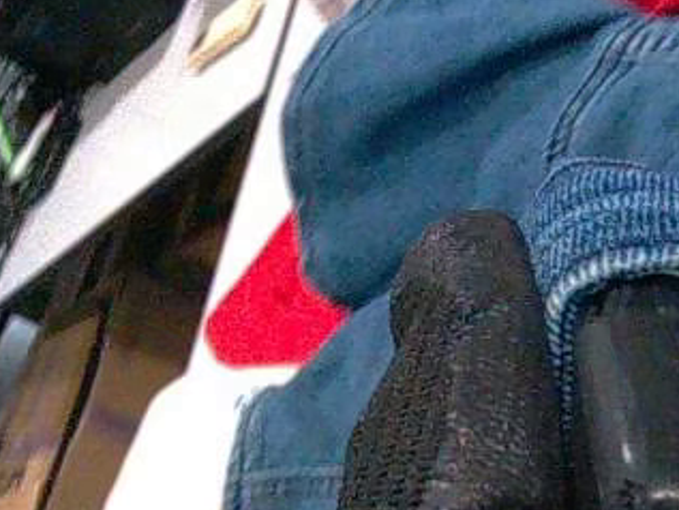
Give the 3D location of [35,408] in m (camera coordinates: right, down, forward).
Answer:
(-0.438, 0.221, 1.363)

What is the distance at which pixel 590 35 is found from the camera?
271 millimetres

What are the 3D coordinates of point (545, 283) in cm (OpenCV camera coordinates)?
(1.7, 0.2, 7.2)

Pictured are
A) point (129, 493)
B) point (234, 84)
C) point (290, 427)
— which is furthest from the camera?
point (234, 84)

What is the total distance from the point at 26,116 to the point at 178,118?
522 millimetres

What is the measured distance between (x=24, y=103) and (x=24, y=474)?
0.535 m

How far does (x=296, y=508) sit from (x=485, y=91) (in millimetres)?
154

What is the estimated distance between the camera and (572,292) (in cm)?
6.8

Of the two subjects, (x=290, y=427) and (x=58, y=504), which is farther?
(x=58, y=504)

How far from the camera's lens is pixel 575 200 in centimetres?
7.6

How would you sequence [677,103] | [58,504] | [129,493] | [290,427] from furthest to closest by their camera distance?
[58,504] > [129,493] > [290,427] > [677,103]

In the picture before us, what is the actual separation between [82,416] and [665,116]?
1.140m

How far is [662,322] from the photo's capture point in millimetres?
65

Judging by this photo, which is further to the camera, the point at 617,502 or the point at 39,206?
the point at 39,206

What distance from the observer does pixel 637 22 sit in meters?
0.255

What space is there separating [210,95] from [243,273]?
0.371m

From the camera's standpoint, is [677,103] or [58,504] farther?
[58,504]

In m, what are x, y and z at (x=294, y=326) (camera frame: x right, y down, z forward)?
(-0.023, 0.039, 0.485)

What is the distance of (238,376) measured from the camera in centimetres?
52.6

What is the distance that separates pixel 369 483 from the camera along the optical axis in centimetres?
6.4

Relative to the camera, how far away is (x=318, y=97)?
31.0 centimetres

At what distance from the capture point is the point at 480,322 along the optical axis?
6.9cm

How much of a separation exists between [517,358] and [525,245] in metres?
0.018
